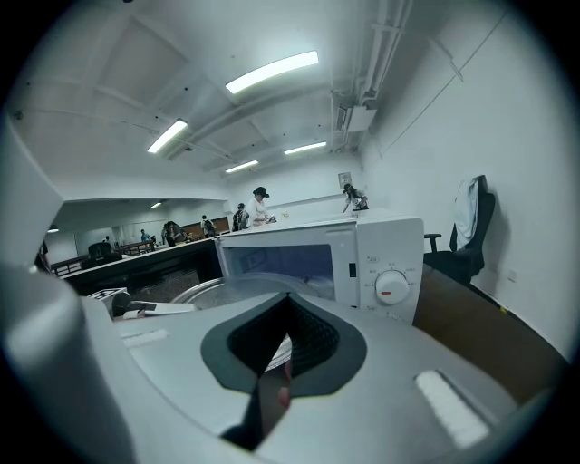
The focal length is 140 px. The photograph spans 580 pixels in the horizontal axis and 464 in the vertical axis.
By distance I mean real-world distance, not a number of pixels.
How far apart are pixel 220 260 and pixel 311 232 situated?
0.263 meters

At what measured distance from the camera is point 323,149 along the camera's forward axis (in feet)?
14.070

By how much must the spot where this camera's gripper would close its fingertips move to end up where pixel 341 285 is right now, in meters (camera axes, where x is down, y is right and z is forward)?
(0.042, 0.089, 0.101)

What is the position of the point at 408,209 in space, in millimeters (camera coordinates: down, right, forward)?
(-318, 2089, 2007)

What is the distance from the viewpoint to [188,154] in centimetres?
337.5

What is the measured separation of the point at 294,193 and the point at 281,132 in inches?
82.65

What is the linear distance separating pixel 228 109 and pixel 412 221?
3587mm

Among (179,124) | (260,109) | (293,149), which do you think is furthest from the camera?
(293,149)

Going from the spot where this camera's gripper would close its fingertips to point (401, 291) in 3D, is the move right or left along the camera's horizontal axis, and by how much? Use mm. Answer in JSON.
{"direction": "right", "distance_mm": 140}

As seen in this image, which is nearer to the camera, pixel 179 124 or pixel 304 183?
pixel 179 124

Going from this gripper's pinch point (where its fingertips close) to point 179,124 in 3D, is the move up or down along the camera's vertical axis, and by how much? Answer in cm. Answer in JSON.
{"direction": "up", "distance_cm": 171.9}

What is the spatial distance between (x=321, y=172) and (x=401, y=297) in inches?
195.72

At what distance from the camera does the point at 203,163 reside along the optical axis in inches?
166.91

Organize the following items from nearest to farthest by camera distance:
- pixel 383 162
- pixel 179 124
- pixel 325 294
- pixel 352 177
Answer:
pixel 325 294 → pixel 179 124 → pixel 383 162 → pixel 352 177

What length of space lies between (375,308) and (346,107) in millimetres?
3169

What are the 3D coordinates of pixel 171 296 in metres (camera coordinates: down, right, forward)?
(0.152, -0.262, 0.228)

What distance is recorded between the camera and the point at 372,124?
8.453ft

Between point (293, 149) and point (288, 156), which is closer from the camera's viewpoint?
point (293, 149)

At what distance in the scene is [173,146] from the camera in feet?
8.995

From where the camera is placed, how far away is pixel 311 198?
478.8cm

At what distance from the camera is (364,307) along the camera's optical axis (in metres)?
0.170

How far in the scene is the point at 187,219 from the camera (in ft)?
18.171

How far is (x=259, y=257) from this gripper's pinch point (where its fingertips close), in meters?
0.411

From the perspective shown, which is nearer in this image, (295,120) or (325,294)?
(325,294)

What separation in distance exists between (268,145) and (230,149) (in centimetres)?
122.7

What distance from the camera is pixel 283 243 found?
0.244m

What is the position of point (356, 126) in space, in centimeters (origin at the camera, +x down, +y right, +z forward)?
(-228.3, 148.1, 251.8)
